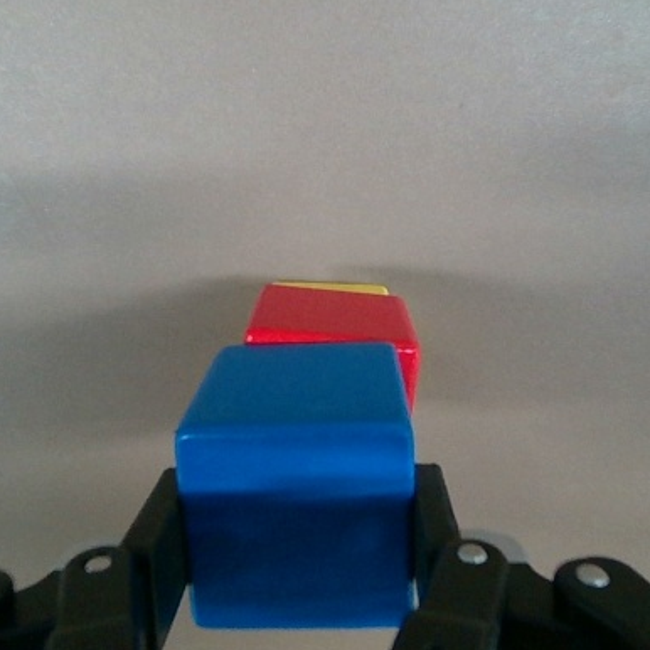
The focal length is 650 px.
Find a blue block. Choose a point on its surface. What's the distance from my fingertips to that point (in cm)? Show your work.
Where the fingertips would meet: pixel (301, 496), depth ≈ 16.4 cm
Blue block: pixel (293, 436), depth ≈ 13.1 cm
Forward = object depth - fingertip depth = 13.1 - 16.4 = -3.3 cm
Right of the fingertips ≈ 0.1 cm
Down from the fingertips ≈ -2.4 cm
Total distance = sqrt(forward^2 + right^2 + down^2) = sqrt((-3.3)^2 + 0.1^2 + (-2.4)^2) = 4.1 cm
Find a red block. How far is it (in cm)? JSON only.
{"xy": [290, 314], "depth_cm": 19.7}
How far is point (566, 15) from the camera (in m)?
0.254
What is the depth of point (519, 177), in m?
0.268
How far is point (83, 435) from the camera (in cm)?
28.8
